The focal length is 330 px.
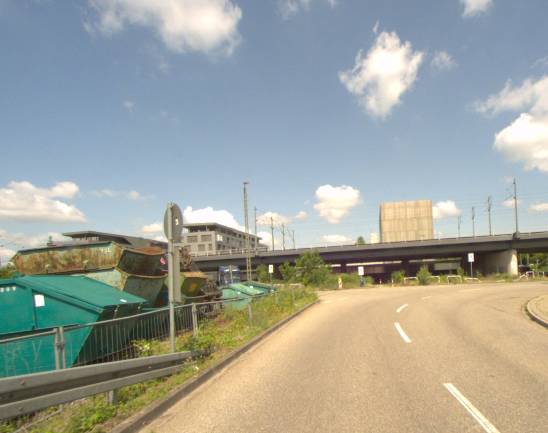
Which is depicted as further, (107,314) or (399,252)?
(399,252)

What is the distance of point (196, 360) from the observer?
18.7 feet

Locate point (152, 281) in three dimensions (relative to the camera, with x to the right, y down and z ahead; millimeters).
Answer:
(-3480, 1977, 10675)

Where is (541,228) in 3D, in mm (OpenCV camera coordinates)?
(39524, 1110, 43437)

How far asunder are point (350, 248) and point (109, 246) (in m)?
49.0

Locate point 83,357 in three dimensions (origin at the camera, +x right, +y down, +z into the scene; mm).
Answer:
(-3517, 2706, 6779)

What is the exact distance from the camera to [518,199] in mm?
44866

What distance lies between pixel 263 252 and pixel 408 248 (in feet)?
83.8

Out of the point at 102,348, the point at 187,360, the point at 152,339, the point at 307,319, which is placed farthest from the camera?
the point at 307,319

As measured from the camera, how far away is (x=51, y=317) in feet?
22.2

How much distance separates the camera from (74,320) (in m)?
6.71

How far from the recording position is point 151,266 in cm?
1013

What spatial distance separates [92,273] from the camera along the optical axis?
9.26 metres

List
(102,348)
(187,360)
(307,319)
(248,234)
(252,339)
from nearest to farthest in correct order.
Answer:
(187,360), (102,348), (252,339), (307,319), (248,234)

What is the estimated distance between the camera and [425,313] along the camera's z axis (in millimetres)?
11670

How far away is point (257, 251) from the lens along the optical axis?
60913 mm

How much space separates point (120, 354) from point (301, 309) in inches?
324

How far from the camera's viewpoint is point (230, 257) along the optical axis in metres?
64.1

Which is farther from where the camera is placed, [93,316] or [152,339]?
[152,339]

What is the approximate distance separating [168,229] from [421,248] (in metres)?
53.6

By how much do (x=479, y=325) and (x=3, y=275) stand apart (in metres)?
93.2

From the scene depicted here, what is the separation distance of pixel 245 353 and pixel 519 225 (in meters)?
52.6

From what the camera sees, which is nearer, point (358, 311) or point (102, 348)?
point (102, 348)
